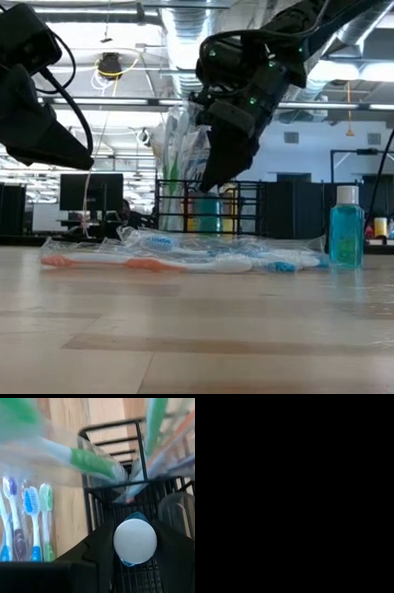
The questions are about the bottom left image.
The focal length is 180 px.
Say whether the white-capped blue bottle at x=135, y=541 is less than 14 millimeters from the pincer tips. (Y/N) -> N
